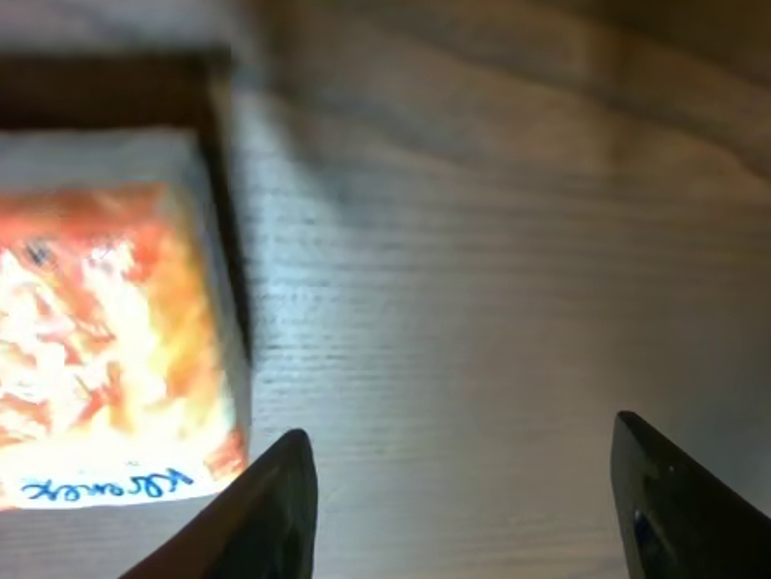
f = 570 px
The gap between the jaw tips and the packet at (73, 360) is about 63 mm.
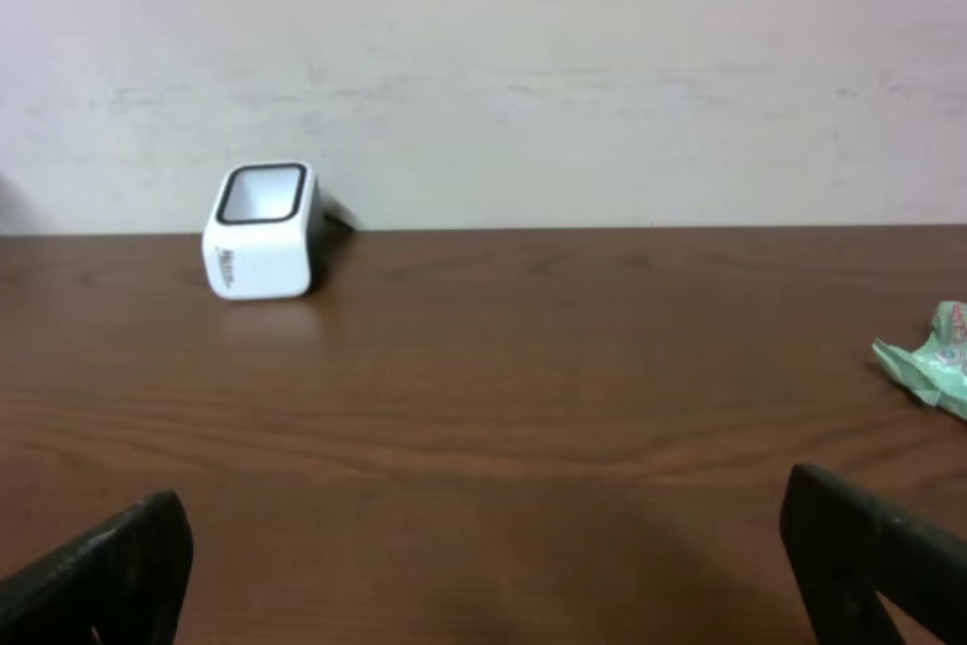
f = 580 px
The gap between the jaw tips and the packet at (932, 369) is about 363 mm.
